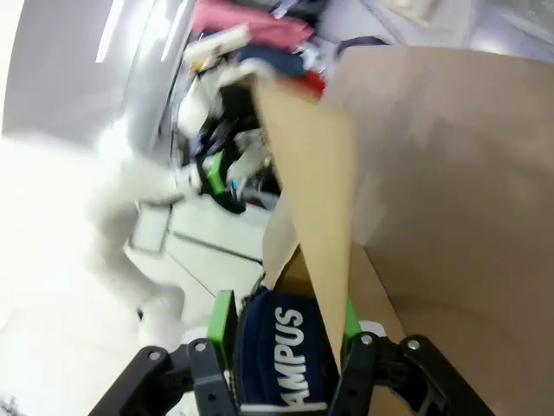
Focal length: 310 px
Query: Tell me how far into the scene point column 520, row 138 sits, measured from the camera. [millimetres]
Result: Approximately 189mm.
Query: How much further away from here is point column 11, row 213 than point column 497, row 20? [millimetres]
Result: Approximately 542mm.
Query: Looking at this photo, what's the depth of point column 526, row 198? [millimetres]
Result: Approximately 176mm.
